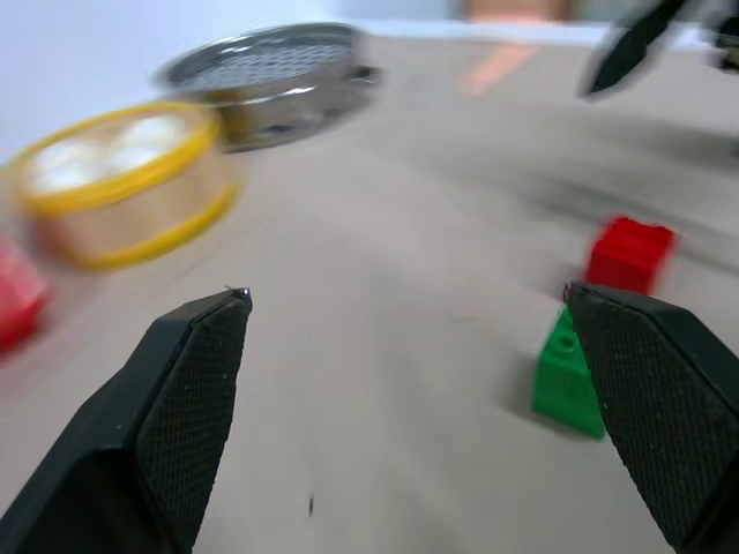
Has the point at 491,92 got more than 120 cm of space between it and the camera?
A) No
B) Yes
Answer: A) No
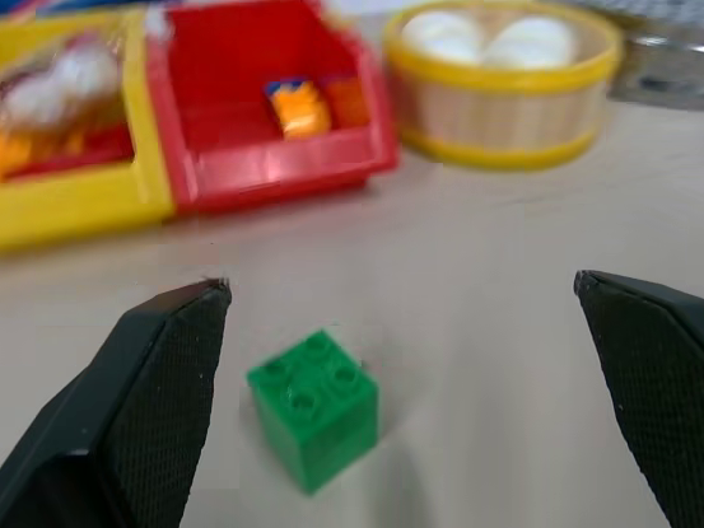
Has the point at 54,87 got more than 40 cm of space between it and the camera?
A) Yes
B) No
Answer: B) No
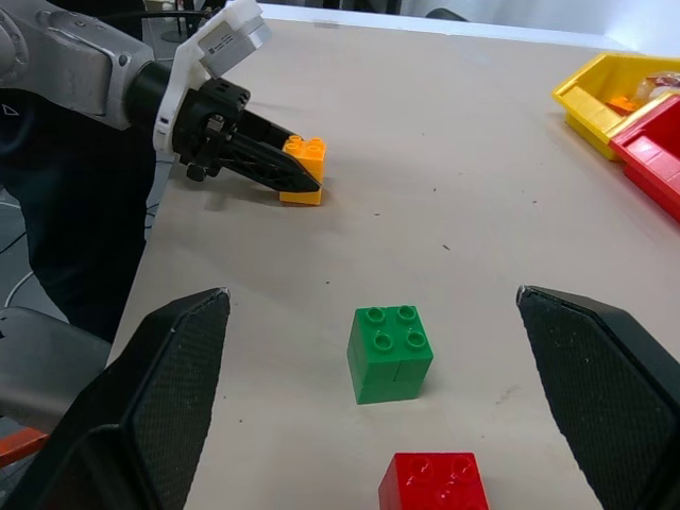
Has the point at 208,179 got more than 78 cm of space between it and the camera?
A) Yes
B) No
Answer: B) No
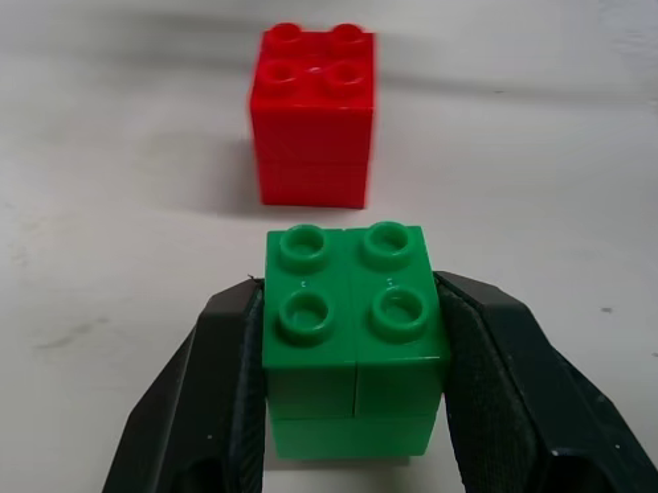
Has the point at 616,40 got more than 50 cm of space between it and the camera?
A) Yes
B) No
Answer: B) No
